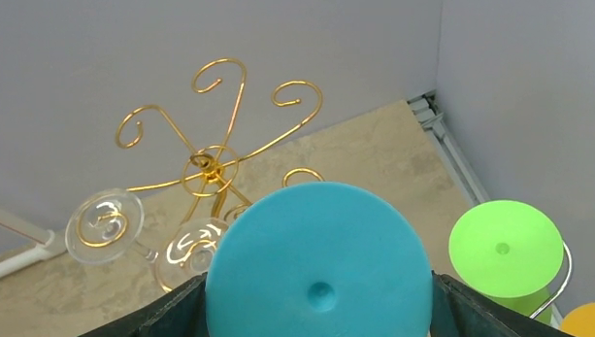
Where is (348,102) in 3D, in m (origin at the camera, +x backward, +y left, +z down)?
(-0.776, -0.096, -0.120)

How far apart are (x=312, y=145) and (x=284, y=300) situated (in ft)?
2.21

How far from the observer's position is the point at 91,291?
742 mm

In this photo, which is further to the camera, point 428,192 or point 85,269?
point 85,269

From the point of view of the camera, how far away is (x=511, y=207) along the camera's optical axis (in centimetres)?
29.8

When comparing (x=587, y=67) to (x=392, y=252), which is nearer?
(x=392, y=252)

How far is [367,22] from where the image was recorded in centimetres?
65.2

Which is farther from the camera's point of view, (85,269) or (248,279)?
(85,269)

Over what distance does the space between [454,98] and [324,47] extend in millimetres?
245

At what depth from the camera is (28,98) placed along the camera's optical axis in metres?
0.61

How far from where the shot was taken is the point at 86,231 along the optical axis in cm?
37.3

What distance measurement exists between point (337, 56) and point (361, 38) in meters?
0.05

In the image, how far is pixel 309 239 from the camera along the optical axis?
0.14m

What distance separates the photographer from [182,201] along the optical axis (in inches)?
31.42

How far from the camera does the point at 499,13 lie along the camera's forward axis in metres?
0.50

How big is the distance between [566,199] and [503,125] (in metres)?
0.14

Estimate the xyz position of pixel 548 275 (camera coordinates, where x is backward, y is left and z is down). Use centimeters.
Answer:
(-25.8, -16.4, 6.9)

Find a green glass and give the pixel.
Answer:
(506, 248)
